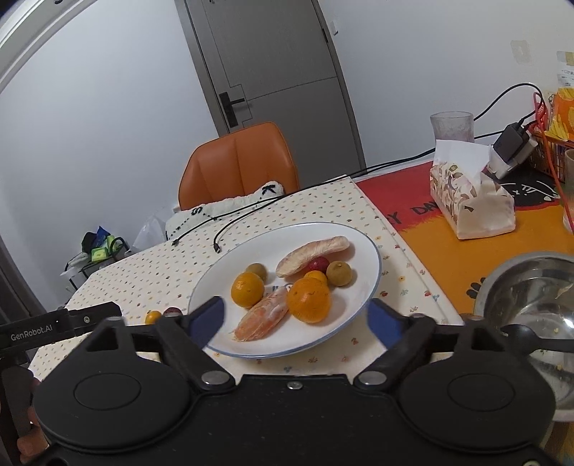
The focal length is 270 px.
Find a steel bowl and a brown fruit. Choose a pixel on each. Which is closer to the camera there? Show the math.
Steel bowl: at (501, 301), depth ≈ 16.0 cm
Brown fruit: at (339, 274), depth ≈ 26.6 cm
Comparison: 16.0 < 26.6
Closer to the camera: steel bowl
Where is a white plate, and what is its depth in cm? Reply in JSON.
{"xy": [291, 335], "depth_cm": 24.0}
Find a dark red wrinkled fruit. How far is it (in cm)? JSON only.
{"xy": [319, 264], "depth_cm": 29.1}
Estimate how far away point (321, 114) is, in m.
1.641
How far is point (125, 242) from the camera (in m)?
1.787
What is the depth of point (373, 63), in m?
1.094
